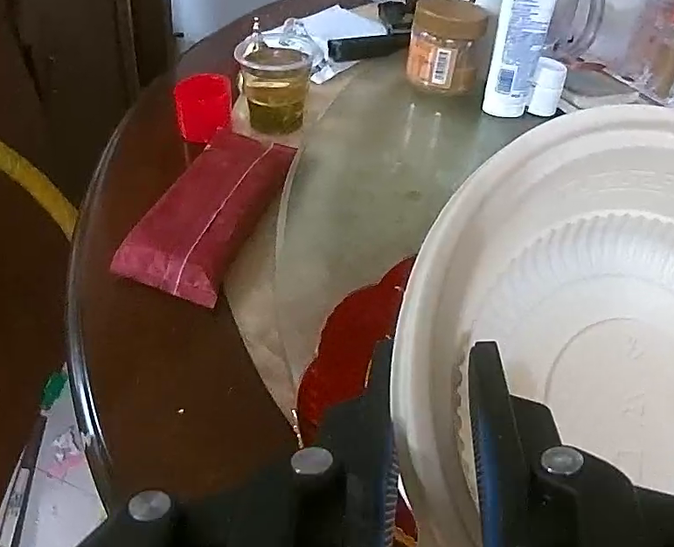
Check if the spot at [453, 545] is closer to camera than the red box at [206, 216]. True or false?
True.
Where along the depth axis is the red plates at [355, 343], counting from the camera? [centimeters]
Approximately 23.4 cm.
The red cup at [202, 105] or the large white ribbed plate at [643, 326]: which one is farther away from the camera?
The red cup.
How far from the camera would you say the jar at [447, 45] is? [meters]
Approximately 0.438 m.
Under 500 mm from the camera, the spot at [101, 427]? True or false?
True.
